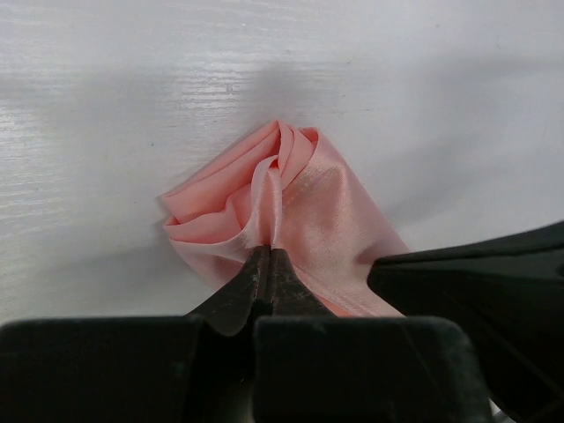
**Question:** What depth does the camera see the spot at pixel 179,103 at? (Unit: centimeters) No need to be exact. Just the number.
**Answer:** 15

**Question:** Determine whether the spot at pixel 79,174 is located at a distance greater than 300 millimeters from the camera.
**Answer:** no

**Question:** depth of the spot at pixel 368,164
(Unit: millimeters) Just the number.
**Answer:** 201

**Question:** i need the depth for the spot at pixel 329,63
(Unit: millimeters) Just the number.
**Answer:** 174

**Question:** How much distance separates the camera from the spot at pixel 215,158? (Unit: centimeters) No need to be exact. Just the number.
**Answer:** 16

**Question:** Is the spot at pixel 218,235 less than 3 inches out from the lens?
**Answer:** no

